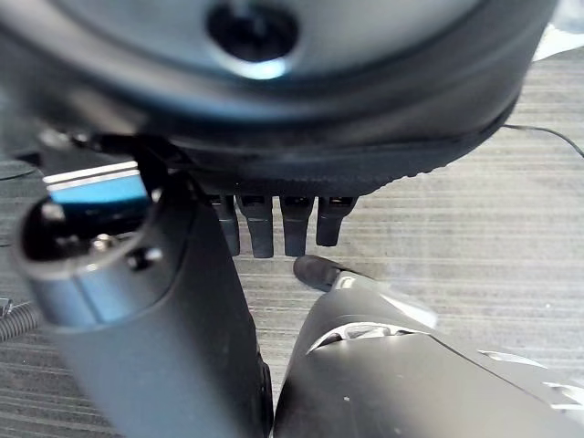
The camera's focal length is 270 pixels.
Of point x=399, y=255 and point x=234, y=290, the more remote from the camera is point x=399, y=255.
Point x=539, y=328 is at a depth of 59.5 cm.
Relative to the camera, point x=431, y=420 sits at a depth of 10.3 cm.
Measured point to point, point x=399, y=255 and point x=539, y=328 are 33.1 cm apart.
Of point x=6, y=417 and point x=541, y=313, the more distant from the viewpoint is point x=6, y=417.
